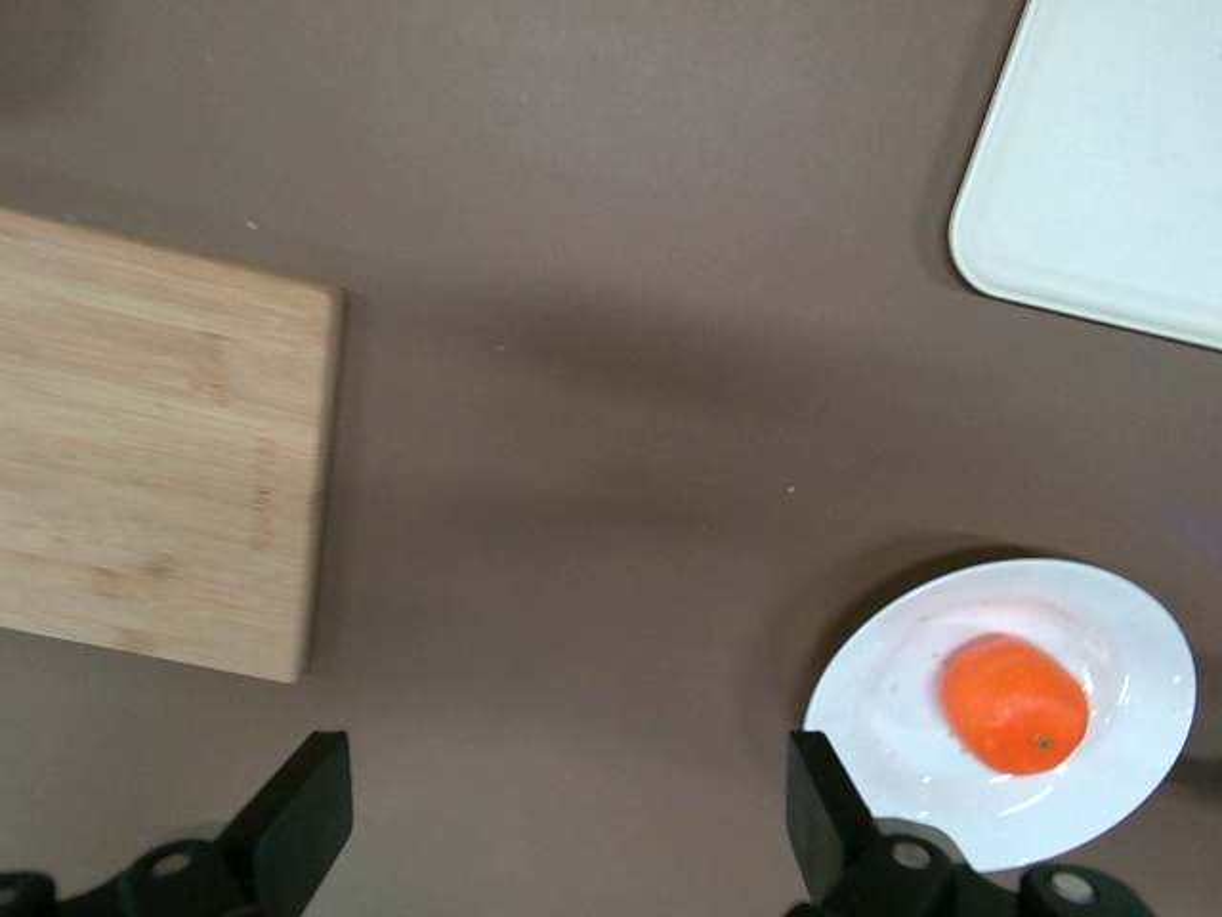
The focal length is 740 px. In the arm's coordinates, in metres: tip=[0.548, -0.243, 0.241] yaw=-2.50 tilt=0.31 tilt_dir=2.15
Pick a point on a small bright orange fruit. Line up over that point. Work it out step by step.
Small bright orange fruit: pixel (1016, 707)
Where the gripper would land: (603, 403)
Offset right in the image ≈ 0.209 m
Offset up in the image ≈ -0.144 m
Image right, in the arm's axes = (cos(yaw), sin(yaw)) = (cos(-2.50), sin(-2.50)) = (-0.801, -0.598)
Image up, in the arm's axes = (-sin(yaw), cos(yaw)) = (0.598, -0.801)
Move = offset right * image right + offset up * image up = 0.209 * (-0.801, -0.598) + (-0.144) * (0.598, -0.801) = (-0.254, -0.010) m
Target = tip + move = (0.548, -0.243) + (-0.254, -0.010) = (0.294, -0.253) m
Length of the move = sqrt((-0.254)^2 + (-0.010)^2) = 0.254 m
Lined up before the move (within 0.02 m)? 0.254 >= 0.02, so no
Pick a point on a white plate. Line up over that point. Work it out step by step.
White plate: pixel (1104, 629)
Where the gripper would land: (603, 403)
Offset right in the image ≈ 0.284 m
Offset up in the image ≈ -0.136 m
Image right, in the arm's axes = (cos(yaw), sin(yaw)) = (cos(-2.50), sin(-2.50)) = (-0.801, -0.598)
Image up, in the arm's axes = (-sin(yaw), cos(yaw)) = (0.598, -0.801)
Move = offset right * image right + offset up * image up = 0.284 * (-0.801, -0.598) + (-0.136) * (0.598, -0.801) = (-0.309, -0.061) m
Target = tip + move = (0.548, -0.243) + (-0.309, -0.061) = (0.239, -0.304) m
Length of the move = sqrt((-0.309)^2 + (-0.061)^2) = 0.315 m
Lined up before the move (within 0.02 m)? 0.315 >= 0.02, so no
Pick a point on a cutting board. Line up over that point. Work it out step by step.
Cutting board: pixel (167, 373)
Where the gripper would land: (603, 403)
Offset right in the image ≈ -0.221 m
Offset up in the image ≈ 0.025 m
Image right, in the arm's axes = (cos(yaw), sin(yaw)) = (cos(-2.50), sin(-2.50)) = (-0.801, -0.598)
Image up, in the arm's axes = (-sin(yaw), cos(yaw)) = (0.598, -0.801)
Move = offset right * image right + offset up * image up = -0.221 * (-0.801, -0.598) + 0.025 * (0.598, -0.801) = (0.192, 0.112) m
Target = tip + move = (0.548, -0.243) + (0.192, 0.112) = (0.740, -0.131) m
Length of the move = sqrt(0.192^2 + 0.112^2) = 0.222 m
Lined up before the move (within 0.02 m)? 0.222 >= 0.02, so no
